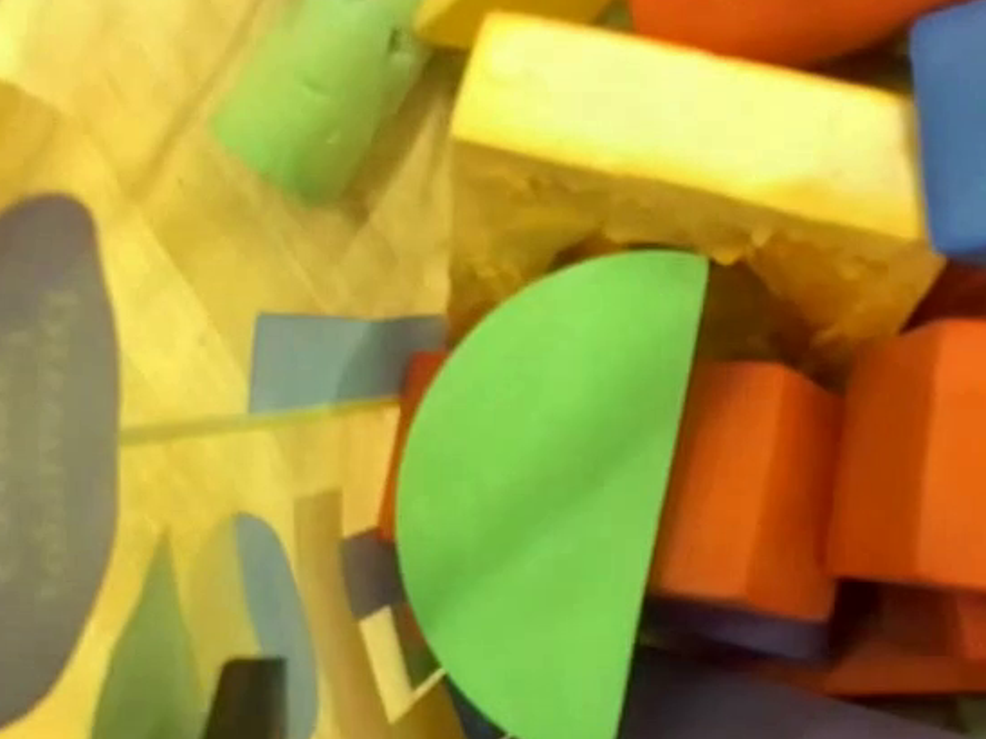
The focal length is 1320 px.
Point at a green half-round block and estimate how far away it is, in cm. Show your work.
Position in the image: (548, 417)
Edge pixels: (485, 714), (576, 265)
Size in pixels = √((576 − 485)² + (714 − 265)²) = 458 px
Actual size ≈ 7.0 cm
Distance from the camera = focal length × actual size ÷ size in pixels = 1320 × 7.0 ÷ 458 = 20.2 cm
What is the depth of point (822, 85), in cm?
19.3
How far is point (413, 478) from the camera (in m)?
0.202
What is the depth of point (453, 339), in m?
0.253
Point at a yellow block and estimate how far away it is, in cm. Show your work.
Position in the image: (637, 141)
Edge pixels: (455, 169), (924, 223)
Size in pixels = √((924 − 455)² + (223 − 169)²) = 472 px
Actual size ≈ 6.9 cm
Distance from the camera = focal length × actual size ÷ size in pixels = 1320 × 6.9 ÷ 472 = 19.3 cm
